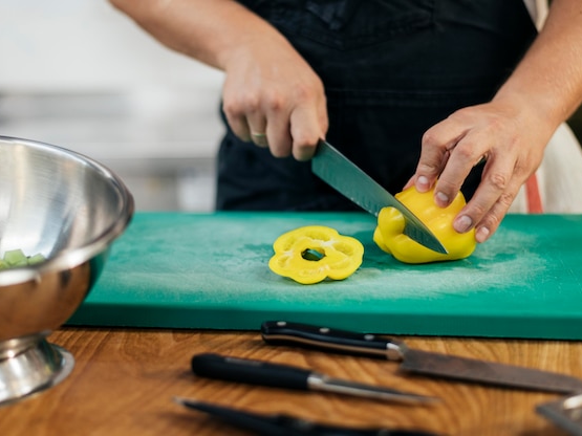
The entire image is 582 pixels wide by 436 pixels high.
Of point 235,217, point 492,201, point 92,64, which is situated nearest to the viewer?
point 492,201

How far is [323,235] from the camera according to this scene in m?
1.37

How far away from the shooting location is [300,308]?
1154 mm

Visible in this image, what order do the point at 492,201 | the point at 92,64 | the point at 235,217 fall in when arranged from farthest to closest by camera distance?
the point at 92,64
the point at 235,217
the point at 492,201

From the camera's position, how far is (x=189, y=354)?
1086 mm

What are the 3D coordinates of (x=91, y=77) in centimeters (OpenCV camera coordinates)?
(-66, -47, 287)

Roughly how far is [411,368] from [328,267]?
0.91 feet

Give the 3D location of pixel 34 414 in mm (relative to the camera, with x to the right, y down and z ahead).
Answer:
(-279, 213, 936)

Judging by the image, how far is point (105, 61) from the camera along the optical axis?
287cm

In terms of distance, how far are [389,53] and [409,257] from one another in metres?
0.50

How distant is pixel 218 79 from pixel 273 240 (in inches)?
60.4

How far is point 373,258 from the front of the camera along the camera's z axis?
4.42 ft

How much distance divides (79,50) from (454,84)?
162 cm

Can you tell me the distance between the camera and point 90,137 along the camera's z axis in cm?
285

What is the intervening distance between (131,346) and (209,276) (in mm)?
208

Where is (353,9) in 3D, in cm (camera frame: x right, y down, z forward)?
(12, -39, 163)

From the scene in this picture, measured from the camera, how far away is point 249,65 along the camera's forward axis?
4.93 feet

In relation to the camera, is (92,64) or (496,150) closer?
(496,150)

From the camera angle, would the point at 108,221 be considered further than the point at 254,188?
No

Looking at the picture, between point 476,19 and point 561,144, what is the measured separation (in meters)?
0.36

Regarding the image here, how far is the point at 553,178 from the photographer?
1806mm

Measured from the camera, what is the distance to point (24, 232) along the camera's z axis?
3.79 feet

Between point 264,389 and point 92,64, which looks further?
point 92,64
